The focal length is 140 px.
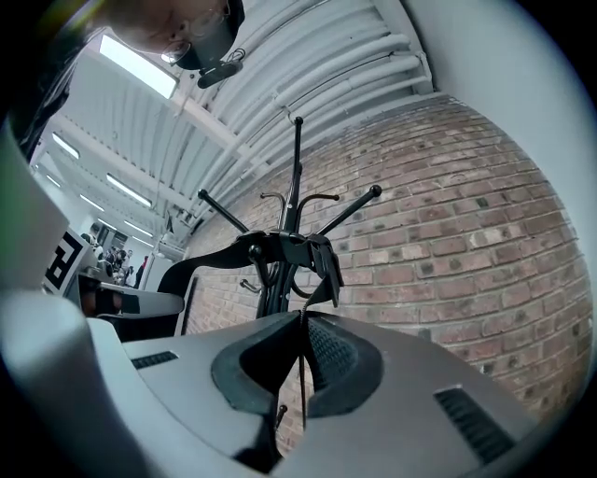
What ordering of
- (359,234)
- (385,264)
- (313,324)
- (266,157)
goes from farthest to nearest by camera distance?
1. (266,157)
2. (359,234)
3. (385,264)
4. (313,324)

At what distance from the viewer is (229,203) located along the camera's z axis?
184.8cm

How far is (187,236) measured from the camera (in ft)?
10.115

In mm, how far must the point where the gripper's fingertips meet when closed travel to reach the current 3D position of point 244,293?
764

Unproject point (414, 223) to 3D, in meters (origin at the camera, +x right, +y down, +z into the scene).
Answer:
(0.367, -0.053, 0.381)

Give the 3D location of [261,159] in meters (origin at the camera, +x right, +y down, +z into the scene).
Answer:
(-0.372, -0.773, 1.213)

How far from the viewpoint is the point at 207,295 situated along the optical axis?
1.085 metres

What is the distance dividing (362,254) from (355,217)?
6.28 inches

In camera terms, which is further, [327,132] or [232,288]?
[327,132]

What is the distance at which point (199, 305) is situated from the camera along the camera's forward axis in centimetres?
113.5

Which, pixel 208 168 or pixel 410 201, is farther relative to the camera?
pixel 208 168

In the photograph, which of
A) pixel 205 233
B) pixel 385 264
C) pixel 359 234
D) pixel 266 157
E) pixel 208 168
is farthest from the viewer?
pixel 205 233

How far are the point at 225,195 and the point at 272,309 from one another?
1900 mm

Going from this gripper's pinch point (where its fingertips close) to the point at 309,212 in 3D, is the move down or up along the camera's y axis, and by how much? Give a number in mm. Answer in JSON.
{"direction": "up", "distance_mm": 194}

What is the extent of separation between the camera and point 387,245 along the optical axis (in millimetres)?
412

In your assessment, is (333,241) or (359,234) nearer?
(359,234)

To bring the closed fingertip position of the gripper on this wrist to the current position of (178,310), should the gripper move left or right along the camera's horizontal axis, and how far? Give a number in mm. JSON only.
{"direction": "left", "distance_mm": 136}

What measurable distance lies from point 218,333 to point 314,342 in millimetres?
63

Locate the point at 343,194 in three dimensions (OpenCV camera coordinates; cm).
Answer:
(19.8, -21.0, 61.8)

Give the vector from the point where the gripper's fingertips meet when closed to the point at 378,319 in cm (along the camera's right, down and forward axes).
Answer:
(22.6, 17.2, 23.2)

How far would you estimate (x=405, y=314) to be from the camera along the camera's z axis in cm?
30.3

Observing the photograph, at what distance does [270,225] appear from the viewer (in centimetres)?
88.1

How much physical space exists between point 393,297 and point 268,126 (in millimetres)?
1566

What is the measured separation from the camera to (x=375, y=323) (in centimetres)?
33.9

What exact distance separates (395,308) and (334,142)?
1054 mm

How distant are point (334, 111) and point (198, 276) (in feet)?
6.950

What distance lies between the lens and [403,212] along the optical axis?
0.418 meters
